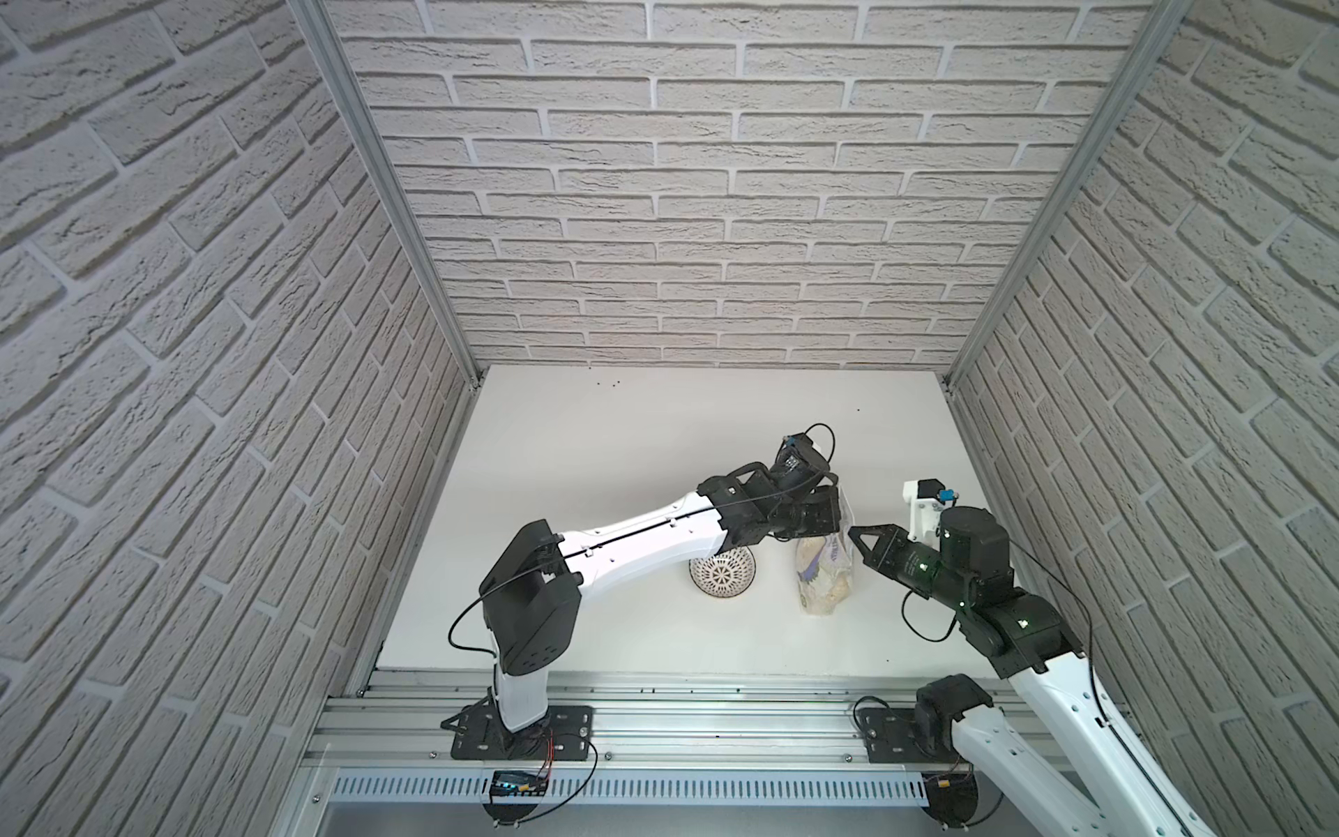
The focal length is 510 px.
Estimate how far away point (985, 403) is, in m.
1.149
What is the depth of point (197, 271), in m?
0.550
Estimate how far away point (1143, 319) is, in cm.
74.9
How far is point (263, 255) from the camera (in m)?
0.640
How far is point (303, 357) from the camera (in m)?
0.710
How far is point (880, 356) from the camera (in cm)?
121.4
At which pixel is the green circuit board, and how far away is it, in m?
(502, 783), 0.732 m
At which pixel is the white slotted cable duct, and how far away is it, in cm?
(451, 787), 71.0 cm
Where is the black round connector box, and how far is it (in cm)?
(950, 794), 70.9 cm
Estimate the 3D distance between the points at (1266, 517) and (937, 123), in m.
0.700
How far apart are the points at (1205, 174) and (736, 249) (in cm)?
67.2
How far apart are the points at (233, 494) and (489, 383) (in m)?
0.658
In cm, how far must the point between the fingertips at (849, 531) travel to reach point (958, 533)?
21.0
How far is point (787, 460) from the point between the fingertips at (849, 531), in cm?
23.7
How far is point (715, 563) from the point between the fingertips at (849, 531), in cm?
26.0
